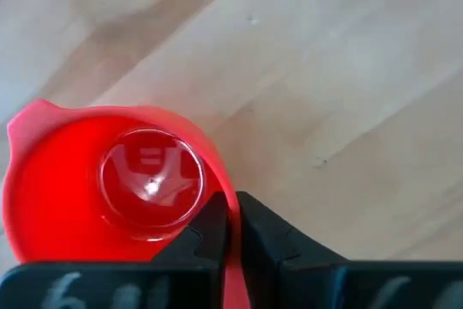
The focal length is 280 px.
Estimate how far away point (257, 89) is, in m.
0.12
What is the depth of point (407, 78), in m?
0.12
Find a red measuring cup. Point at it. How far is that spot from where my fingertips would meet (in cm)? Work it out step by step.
Where the fingertips would meet: at (233, 205), depth ≈ 11.0 cm
Red measuring cup: at (115, 175), depth ≈ 12.8 cm
Ahead = object depth − fingertip depth = 12.8 − 11.0 = 1.8 cm
Right of the fingertips ≈ -5.3 cm
Down from the fingertips ≈ -1.1 cm
Total distance = √(ahead² + right² + down²) = √(1.8² + (-5.3)² + (-1.1)²) = 5.7 cm
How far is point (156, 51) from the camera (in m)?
0.12
